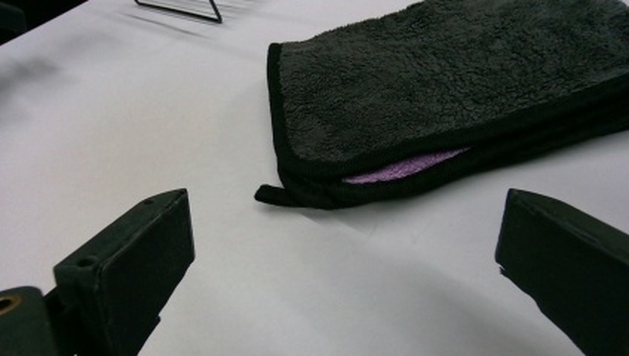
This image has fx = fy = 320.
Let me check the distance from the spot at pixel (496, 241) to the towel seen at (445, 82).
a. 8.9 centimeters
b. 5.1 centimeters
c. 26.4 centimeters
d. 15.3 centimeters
a.
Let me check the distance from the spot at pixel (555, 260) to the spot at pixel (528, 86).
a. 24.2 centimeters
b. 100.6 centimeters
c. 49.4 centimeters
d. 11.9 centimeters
d.
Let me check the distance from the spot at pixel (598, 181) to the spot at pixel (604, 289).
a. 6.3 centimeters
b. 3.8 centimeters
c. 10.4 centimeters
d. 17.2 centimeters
c.
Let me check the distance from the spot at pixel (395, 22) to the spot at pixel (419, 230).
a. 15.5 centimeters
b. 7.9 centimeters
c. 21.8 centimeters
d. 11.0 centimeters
a.
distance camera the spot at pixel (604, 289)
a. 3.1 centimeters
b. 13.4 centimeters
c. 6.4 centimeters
c.
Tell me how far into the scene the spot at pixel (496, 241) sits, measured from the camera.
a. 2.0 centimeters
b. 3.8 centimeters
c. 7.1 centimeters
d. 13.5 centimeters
d.
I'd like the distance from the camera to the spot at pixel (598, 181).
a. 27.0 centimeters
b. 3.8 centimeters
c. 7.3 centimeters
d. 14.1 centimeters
d.
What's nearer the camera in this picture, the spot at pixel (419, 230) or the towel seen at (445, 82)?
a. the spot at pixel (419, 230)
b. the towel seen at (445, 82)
a.
